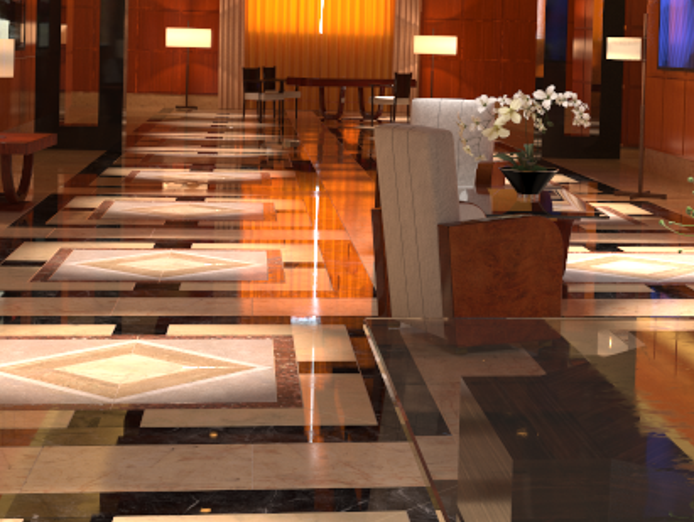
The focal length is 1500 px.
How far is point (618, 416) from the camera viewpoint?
2.32m

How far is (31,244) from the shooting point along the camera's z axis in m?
9.62

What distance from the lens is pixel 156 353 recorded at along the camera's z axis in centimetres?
638

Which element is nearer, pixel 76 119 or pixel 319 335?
pixel 319 335

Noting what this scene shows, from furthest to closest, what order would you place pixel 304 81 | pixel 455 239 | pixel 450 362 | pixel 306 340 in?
1. pixel 304 81
2. pixel 306 340
3. pixel 455 239
4. pixel 450 362

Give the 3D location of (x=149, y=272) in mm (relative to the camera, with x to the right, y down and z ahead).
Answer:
(-1094, 57, 8539)

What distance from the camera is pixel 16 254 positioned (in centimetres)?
918

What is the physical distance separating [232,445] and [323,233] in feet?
17.9

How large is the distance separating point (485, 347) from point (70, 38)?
65.4 ft

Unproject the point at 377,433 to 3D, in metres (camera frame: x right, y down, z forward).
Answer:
(0.11, 0.58, 5.14)

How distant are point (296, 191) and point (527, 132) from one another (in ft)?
34.9

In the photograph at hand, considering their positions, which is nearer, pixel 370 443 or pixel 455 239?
pixel 370 443

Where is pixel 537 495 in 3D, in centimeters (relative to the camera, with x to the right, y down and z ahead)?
(24, 29, 191)

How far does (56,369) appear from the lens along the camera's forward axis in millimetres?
6077

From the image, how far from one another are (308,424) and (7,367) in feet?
4.84

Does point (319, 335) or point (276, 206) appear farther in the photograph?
point (276, 206)

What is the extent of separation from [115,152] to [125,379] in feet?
38.0

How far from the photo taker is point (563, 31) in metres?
17.7

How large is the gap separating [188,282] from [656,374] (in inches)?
227

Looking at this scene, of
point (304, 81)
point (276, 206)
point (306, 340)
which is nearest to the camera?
point (306, 340)

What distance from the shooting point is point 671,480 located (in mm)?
1977

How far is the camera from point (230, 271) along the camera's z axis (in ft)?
28.4

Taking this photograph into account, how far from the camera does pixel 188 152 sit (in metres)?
17.5
